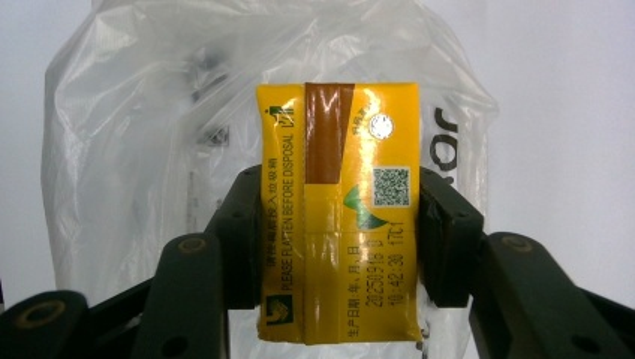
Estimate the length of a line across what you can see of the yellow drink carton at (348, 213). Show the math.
Physical size: about 3.6 cm
Edges: (265, 214), (417, 213)
Size in the image = sqrt((417 - 265)^2 + (214 - 213)^2) = 152 px
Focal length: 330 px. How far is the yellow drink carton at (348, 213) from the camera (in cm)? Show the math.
Depth = focal length * physical size / size in the image = 330 * 3.6 / 152 = 7.8 cm
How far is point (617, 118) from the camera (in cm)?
25.0
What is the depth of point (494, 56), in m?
0.239
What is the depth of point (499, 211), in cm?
24.8
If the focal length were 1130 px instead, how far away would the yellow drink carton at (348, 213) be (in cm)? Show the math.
Depth = focal length * physical size / size in the image = 1130 * 3.6 / 152 = 26.8 cm
